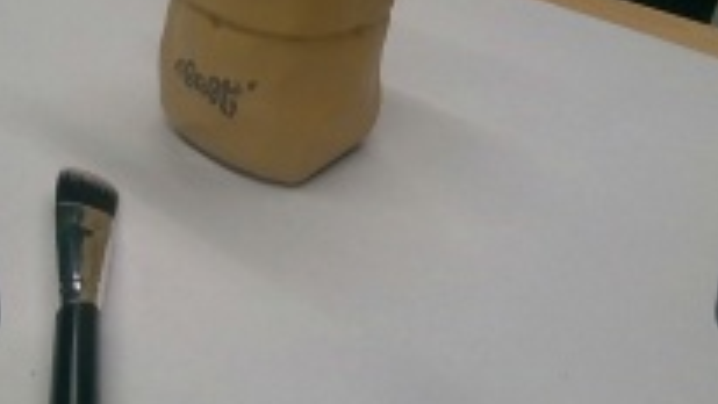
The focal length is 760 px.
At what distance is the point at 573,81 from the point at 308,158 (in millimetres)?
162

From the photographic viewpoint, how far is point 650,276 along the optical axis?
256 mm

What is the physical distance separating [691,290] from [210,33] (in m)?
0.174

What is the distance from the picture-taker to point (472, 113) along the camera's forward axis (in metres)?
0.330

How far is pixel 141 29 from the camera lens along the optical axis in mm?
361

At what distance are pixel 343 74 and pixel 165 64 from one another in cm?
6.9

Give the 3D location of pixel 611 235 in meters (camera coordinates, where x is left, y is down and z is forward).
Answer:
(-0.086, 0.011, 0.271)

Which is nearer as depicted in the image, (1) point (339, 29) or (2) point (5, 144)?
(1) point (339, 29)

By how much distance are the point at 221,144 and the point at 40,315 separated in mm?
87

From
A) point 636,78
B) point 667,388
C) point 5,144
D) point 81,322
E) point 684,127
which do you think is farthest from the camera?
point 636,78

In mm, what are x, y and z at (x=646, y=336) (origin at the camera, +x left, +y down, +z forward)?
(-83, 38, 234)

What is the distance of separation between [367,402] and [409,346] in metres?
0.024

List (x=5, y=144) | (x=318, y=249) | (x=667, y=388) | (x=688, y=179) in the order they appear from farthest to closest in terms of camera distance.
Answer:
(x=688, y=179)
(x=5, y=144)
(x=318, y=249)
(x=667, y=388)

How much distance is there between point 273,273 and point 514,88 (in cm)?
17.2

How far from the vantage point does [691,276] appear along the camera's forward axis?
0.258 m

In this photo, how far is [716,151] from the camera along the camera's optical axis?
327 millimetres

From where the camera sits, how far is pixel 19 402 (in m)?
0.184

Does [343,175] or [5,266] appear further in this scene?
[343,175]

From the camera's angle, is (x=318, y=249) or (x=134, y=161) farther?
(x=134, y=161)

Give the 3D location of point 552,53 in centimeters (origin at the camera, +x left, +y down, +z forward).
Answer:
(-9.7, -7.6, 39.0)

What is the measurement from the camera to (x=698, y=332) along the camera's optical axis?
0.779ft

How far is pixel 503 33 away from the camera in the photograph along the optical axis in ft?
1.331

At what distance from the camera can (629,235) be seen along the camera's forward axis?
273mm
